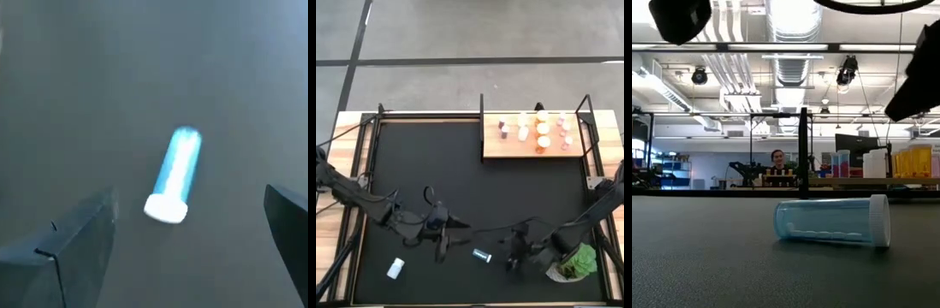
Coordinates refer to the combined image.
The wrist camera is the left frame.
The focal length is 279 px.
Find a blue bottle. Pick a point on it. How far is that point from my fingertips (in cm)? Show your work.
Where the fingertips would meet: at (199, 201), depth ≈ 10.9 cm
Blue bottle: at (175, 174), depth ≈ 19.1 cm
Forward = object depth − fingertip depth = 19.1 − 10.9 = 8.2 cm
Right of the fingertips ≈ -0.9 cm
Down from the fingertips ≈ -0.4 cm
Total distance = √(forward² + right² + down²) = √(8.2² + (-0.9)² + (-0.4)²) = 8.3 cm
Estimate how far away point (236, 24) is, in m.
0.281
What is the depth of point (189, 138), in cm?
20.8
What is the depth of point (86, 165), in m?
0.218
